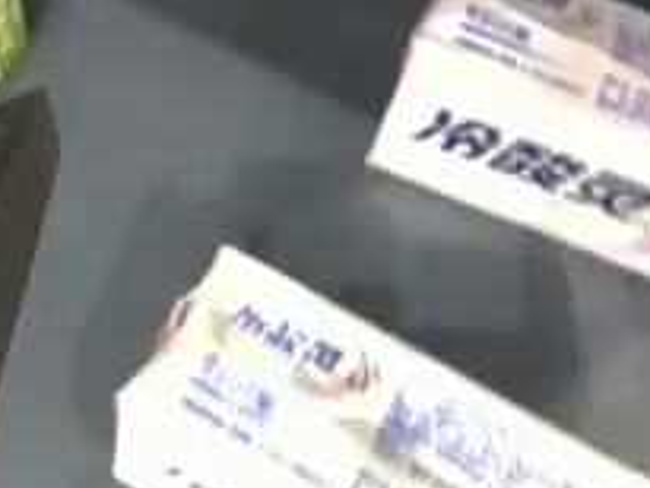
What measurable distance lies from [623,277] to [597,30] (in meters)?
0.078

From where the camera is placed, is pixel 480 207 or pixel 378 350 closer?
pixel 378 350

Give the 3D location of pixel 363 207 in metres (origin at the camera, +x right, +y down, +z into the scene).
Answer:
(0.010, -0.010, 0.290)

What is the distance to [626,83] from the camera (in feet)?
0.799

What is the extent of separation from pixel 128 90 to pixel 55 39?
0.086ft

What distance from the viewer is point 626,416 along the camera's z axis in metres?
0.279

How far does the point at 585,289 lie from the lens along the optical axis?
0.950 feet

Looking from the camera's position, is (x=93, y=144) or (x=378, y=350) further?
(x=93, y=144)

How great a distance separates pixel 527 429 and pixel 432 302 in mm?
72

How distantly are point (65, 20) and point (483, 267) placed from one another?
138mm

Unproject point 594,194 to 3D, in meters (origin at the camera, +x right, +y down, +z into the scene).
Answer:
(0.070, -0.013, 0.268)

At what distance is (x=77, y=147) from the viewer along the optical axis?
286 millimetres

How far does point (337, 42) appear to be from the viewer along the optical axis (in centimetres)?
30.6

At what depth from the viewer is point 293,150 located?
0.293 m

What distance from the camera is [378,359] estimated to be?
21.6 cm

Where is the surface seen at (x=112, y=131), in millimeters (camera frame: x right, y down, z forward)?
(-59, -31, 289)

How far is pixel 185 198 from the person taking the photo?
285 millimetres

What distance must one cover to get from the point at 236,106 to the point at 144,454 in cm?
10.9

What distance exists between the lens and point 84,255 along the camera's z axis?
277 millimetres

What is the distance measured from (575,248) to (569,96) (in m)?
0.065
